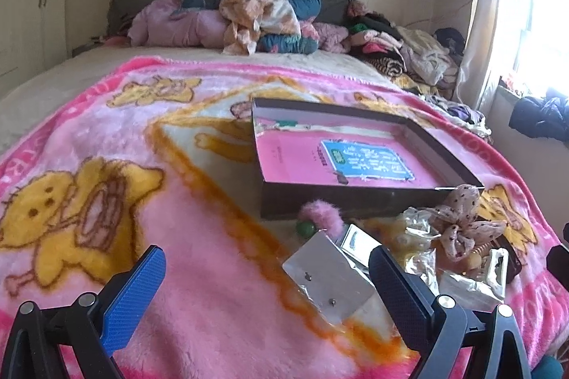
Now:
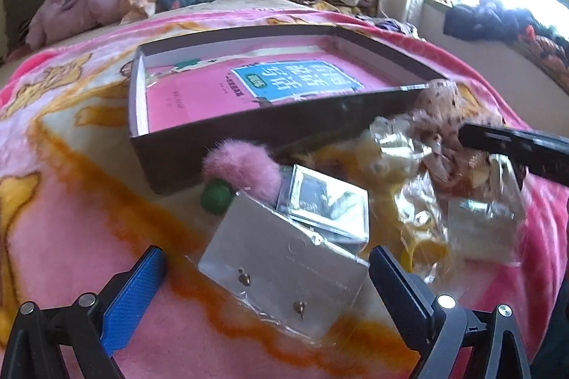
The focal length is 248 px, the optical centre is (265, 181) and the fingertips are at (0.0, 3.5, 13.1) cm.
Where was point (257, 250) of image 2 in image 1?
[319, 264]
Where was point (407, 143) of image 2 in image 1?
[426, 228]
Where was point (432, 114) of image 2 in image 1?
[455, 210]
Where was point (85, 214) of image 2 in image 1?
[207, 215]
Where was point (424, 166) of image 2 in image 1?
[438, 244]
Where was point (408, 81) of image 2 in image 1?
[451, 179]
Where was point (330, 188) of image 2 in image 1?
[369, 243]
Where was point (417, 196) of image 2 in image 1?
[421, 263]
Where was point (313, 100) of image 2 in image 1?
[373, 185]
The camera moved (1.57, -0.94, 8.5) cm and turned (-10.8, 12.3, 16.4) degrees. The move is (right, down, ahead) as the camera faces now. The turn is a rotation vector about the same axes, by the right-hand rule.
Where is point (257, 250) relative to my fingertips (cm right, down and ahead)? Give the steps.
In image 1: (319, 264)
Lens distortion: too large to triangulate
Estimated depth ≈ 9.8 cm
Right of the camera = (x - centre x) × depth / focal length = (257 - 265) × 9.8 / 248 = -0.3 cm
Down from the camera = (y - centre y) × depth / focal length = (250 - 181) × 9.8 / 248 = 2.7 cm
Offset = (right, down, depth) - fingertips = (-0.3, 2.7, 9.8) - (0.0, 3.5, 13.1) = (-0.3, -0.8, -3.3) cm
Between the fingers? maybe
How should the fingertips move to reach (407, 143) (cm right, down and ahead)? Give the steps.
In image 1: (426, 228)
Lens distortion: too large to triangulate
Estimated depth ≈ 14.0 cm
Right of the camera ≈ 9.2 cm
Down from the camera ≈ -2.4 cm
Offset = (right, down, depth) - fingertips = (9.2, -2.4, 14.0) - (0.0, 3.5, 13.1) = (9.2, -5.9, 0.9) cm
Between the fingers? no
